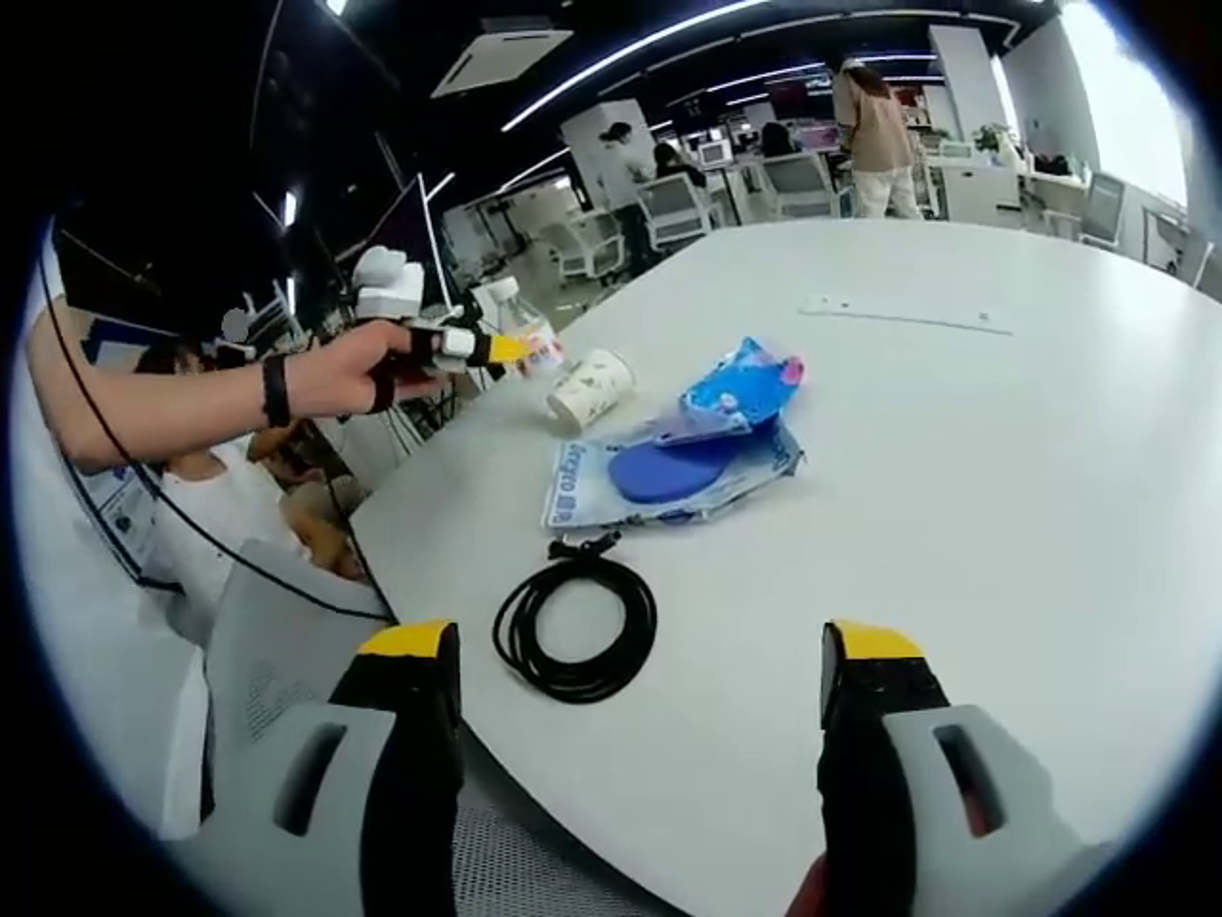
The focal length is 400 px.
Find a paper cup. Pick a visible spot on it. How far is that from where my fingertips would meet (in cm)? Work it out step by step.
Where the fingertips would meet: at (662, 611), depth ≈ 12.8 cm
Paper cup: at (600, 381), depth ≈ 41.5 cm
Ahead = object depth - fingertip depth = 41.5 - 12.8 = 28.7 cm
Right of the fingertips ≈ -4.1 cm
Down from the fingertips ≈ -12.4 cm
Straight-line distance = sqrt(ahead^2 + right^2 + down^2) = sqrt(28.7^2 + (-4.1)^2 + (-12.4)^2) = 31.5 cm
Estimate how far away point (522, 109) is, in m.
3.674
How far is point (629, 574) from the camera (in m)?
0.261
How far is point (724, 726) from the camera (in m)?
0.168
